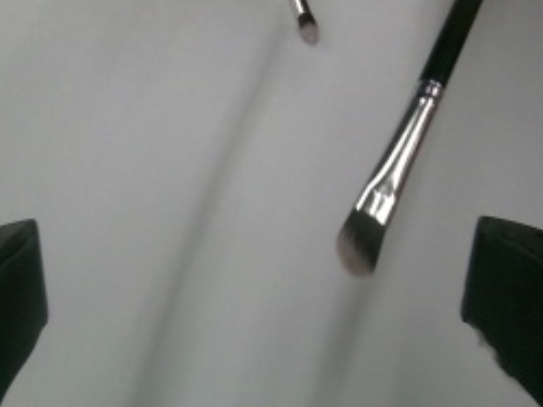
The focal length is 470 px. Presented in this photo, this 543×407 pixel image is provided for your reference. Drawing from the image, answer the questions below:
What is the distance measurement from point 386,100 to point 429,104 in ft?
0.067

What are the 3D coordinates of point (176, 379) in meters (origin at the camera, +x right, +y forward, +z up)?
(-0.035, 0.167, -0.064)

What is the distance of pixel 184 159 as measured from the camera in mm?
199

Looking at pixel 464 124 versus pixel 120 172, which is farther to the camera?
pixel 464 124

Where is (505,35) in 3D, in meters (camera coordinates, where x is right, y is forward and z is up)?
(0.116, 0.253, 0.084)

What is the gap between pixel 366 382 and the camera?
7.08 inches

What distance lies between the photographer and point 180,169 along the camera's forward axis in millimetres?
197

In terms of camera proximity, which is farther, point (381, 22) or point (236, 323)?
point (381, 22)

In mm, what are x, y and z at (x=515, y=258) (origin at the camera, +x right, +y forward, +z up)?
(41, 85, -9)

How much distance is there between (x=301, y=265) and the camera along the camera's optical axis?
19.1 cm

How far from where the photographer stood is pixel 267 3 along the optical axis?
0.237 m

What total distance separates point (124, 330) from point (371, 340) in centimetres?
9.4

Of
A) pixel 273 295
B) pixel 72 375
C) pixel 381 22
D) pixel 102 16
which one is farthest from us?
pixel 381 22

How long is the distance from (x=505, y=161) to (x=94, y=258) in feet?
0.604

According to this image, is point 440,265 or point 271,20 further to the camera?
point 271,20

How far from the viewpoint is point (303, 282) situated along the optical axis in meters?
0.189

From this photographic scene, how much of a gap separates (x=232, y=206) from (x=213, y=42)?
0.084 metres

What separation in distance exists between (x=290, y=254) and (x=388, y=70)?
10.5 cm

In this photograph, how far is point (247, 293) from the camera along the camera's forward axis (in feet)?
0.602

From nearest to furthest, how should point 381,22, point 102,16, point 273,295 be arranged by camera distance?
point 273,295, point 102,16, point 381,22

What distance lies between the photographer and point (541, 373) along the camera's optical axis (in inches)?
3.18

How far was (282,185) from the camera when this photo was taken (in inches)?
7.98

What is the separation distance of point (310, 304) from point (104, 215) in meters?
0.089
